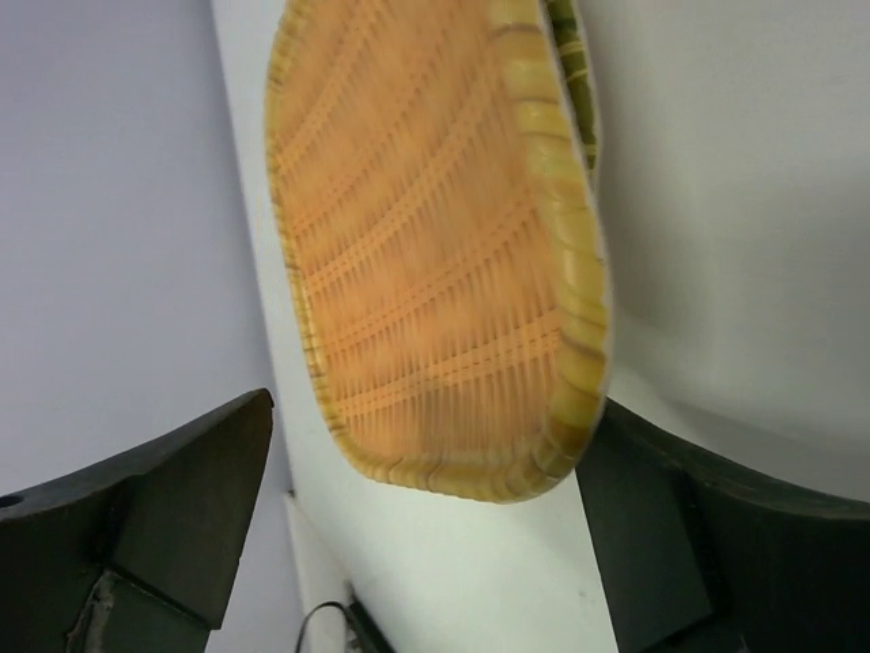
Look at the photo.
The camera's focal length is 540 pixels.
Determine the axial distance between the fingertips and the rounded-square tan woven plate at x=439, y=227. [millimeters]

54 millimetres

In which direction and by how much should the end effector translate sideways to align with the rounded-square tan woven plate? [millimeters]

right by 6 millimetres

